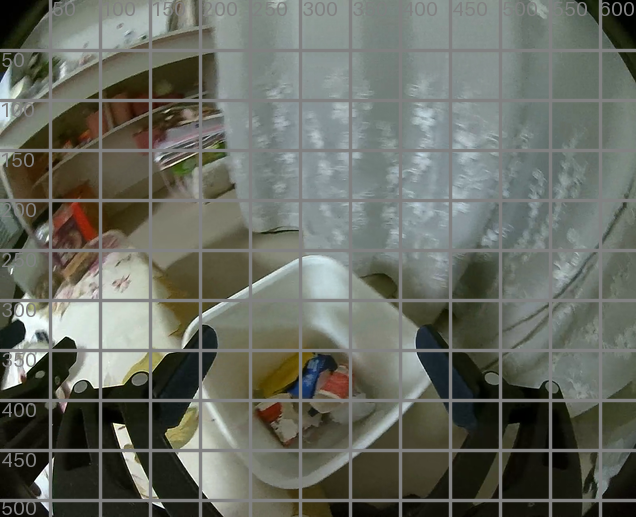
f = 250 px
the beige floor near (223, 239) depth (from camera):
78 cm
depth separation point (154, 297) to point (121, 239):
12 cm
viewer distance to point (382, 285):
60 cm
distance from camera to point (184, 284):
65 cm
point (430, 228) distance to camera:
33 cm
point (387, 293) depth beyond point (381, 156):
21 cm
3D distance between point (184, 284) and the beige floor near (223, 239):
21 cm
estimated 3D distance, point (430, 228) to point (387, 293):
29 cm
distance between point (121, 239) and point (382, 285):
64 cm
